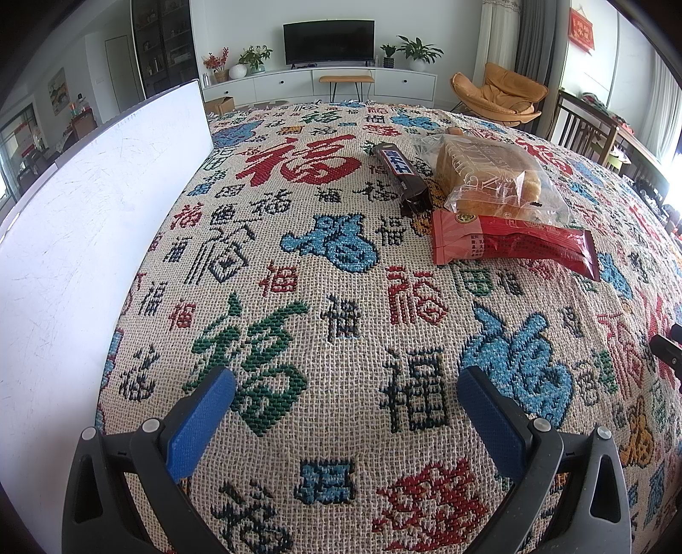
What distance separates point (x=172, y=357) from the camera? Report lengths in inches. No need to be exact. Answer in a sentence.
The distance between the lens and point (x=172, y=357) is 5 inches.
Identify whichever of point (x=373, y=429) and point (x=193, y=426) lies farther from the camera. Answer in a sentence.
Between point (x=373, y=429) and point (x=193, y=426), the more distant from the lens is point (x=373, y=429).
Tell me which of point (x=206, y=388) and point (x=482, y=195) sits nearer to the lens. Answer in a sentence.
Looking at point (x=206, y=388) and point (x=482, y=195), what sits nearer the lens is point (x=206, y=388).
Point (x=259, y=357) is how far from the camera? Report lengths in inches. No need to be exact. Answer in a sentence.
Relative to the camera, point (x=259, y=357) sits at a depth of 5 inches.
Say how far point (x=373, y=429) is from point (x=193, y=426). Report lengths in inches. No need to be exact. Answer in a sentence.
Point (x=373, y=429) and point (x=193, y=426) sit about 3 inches from each other.
